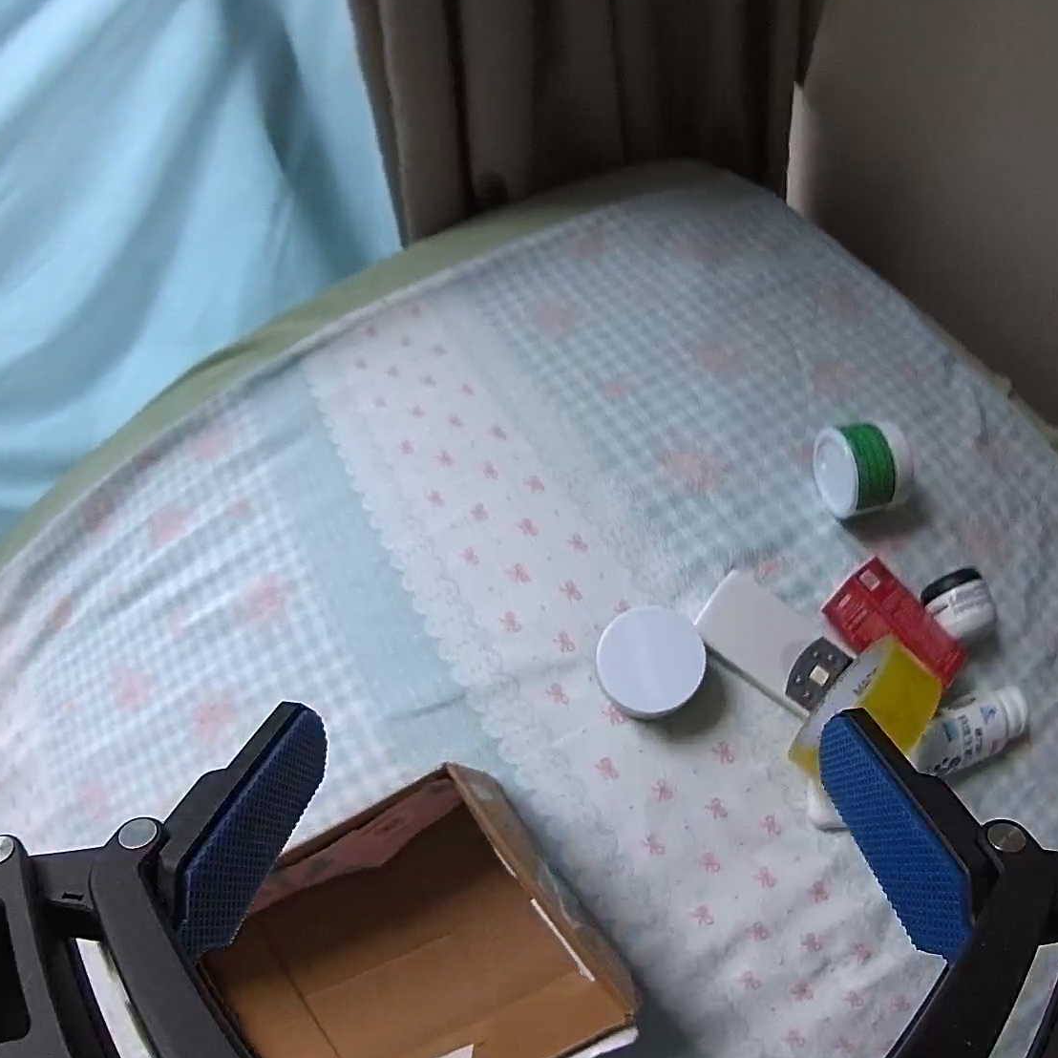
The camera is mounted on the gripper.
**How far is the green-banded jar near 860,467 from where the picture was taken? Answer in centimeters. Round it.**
38 centimeters

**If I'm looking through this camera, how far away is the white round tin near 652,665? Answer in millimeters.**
366 millimeters

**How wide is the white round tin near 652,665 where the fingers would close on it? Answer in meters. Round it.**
0.07 meters

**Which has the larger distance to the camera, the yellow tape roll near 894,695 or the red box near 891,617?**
The red box

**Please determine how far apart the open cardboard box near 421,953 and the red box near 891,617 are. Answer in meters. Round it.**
0.38 meters

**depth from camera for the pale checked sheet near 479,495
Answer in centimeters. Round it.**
46 centimeters

